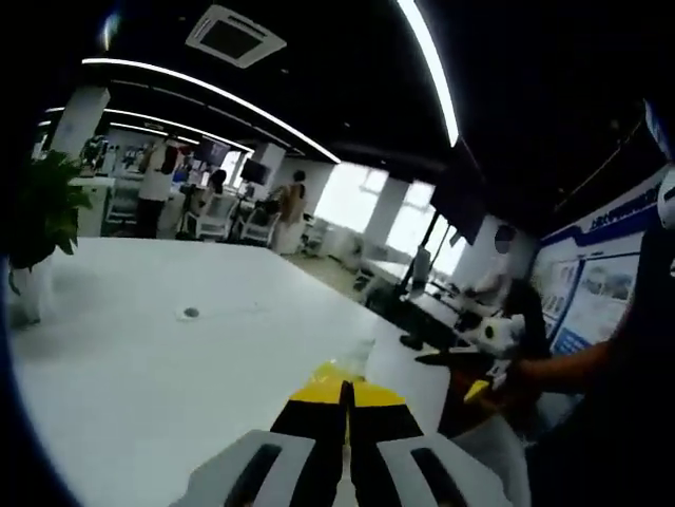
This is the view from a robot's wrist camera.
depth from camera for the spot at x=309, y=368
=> 467 mm
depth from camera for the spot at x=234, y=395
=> 305 mm
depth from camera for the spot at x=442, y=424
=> 415 mm
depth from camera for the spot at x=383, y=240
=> 4942 mm
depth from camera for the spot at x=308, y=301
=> 808 mm
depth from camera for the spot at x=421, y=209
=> 4572 mm
